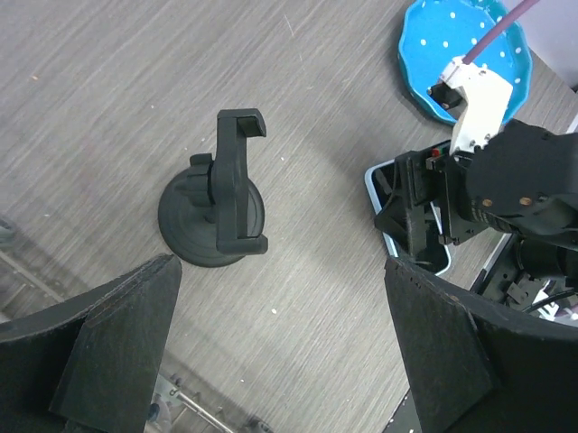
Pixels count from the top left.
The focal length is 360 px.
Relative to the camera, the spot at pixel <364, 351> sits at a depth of 41.3 centimeters.
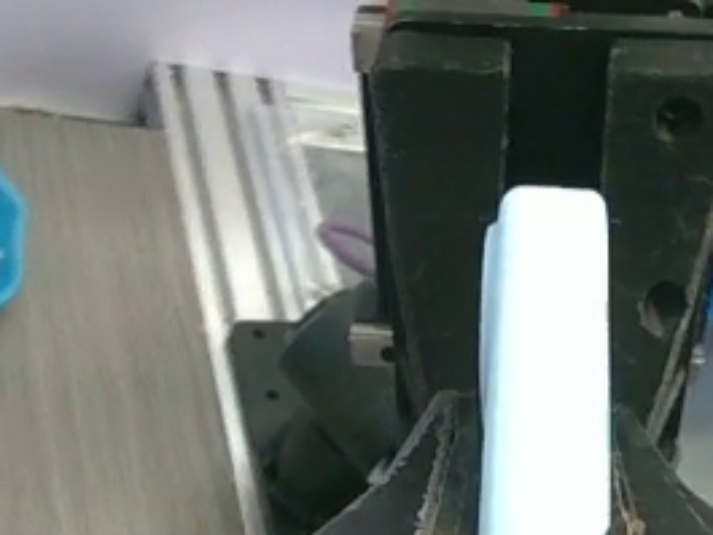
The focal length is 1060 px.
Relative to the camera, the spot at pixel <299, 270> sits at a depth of 66.0 centimeters.
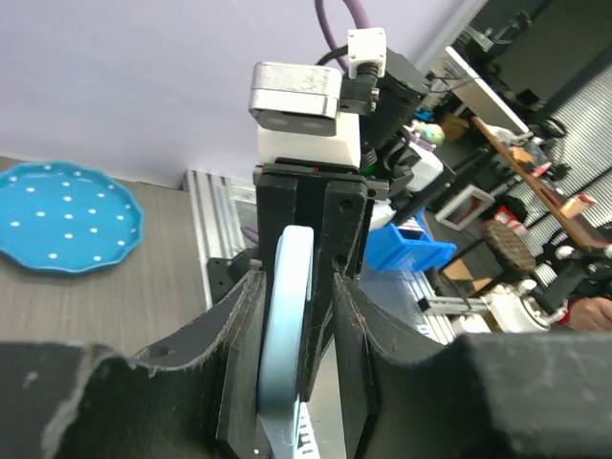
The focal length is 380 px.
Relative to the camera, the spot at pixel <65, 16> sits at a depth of 47.5 centimeters.
